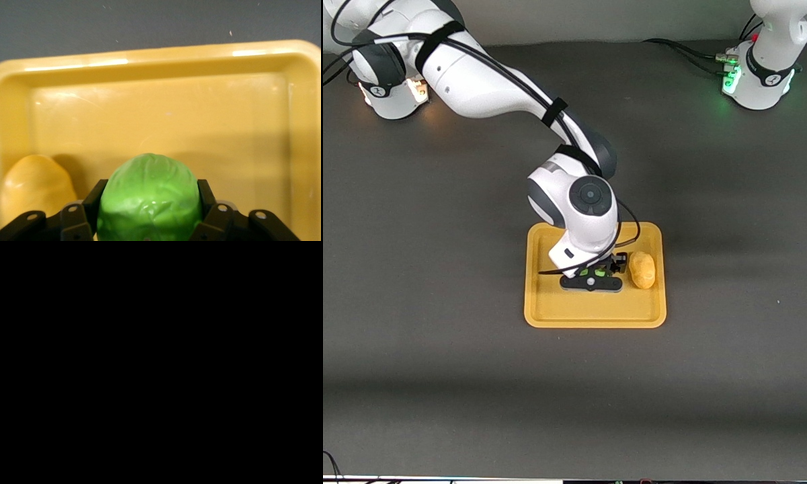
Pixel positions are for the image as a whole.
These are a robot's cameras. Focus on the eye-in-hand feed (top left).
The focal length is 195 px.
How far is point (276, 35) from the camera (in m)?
0.201
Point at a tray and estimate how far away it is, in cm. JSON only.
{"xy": [165, 60], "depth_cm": 17.7}
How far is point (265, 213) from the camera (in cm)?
10.3
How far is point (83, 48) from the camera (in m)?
0.206
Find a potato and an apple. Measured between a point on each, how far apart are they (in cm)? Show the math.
Potato: at (33, 188), depth ≈ 16.6 cm
Apple: at (148, 196), depth ≈ 10.8 cm
Gap across the image ≈ 10.5 cm
Depth gap = 16.6 - 10.8 = 5.8 cm
Straight-line distance = √(gap across the image² + depth gap²) = √(10.5² + 5.8²) = 12.0 cm
